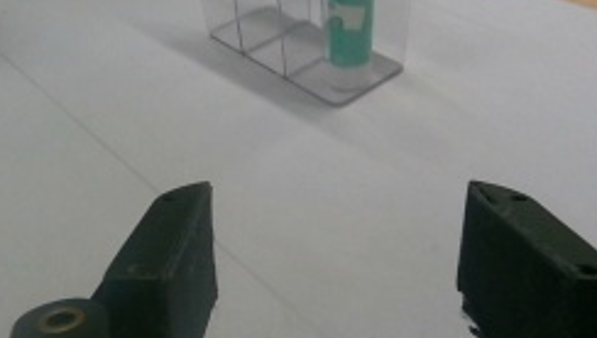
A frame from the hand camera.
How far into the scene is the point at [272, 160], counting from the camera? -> 26.6 centimeters
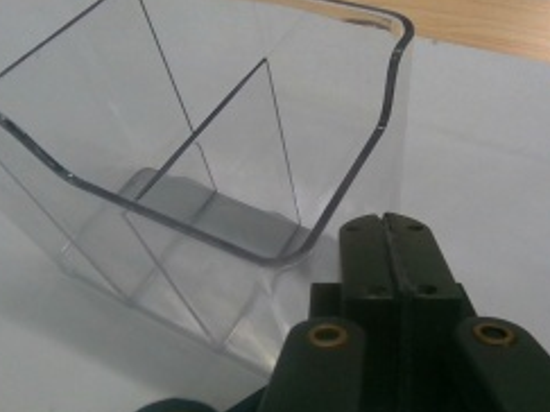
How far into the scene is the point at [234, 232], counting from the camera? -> 20.4 centimeters
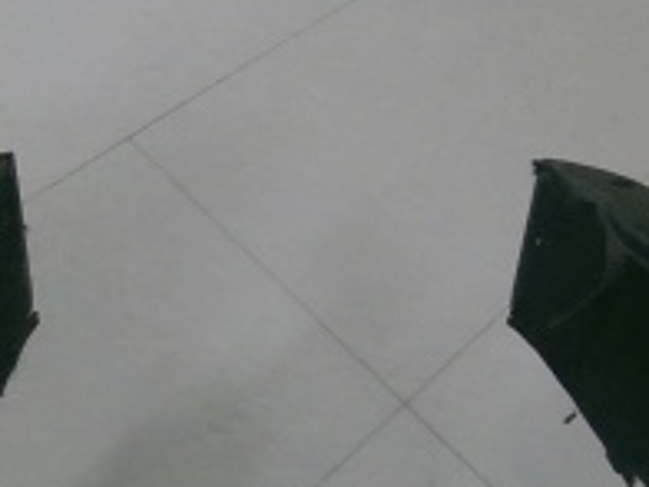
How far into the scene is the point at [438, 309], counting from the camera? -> 16.0 centimeters
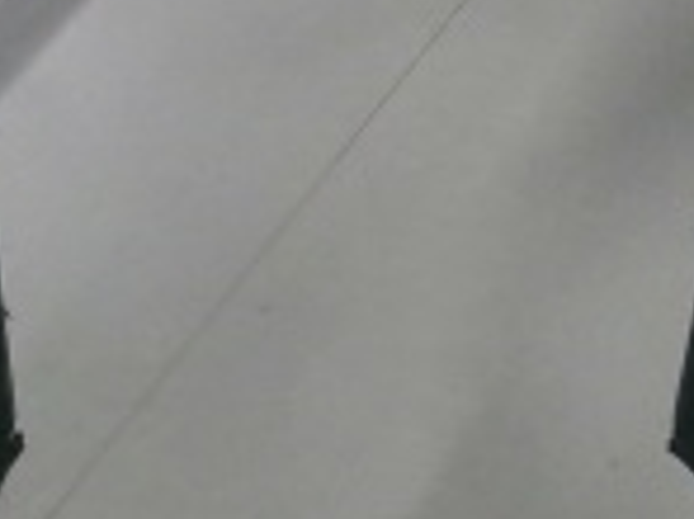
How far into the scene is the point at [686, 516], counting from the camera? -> 15.6 centimeters
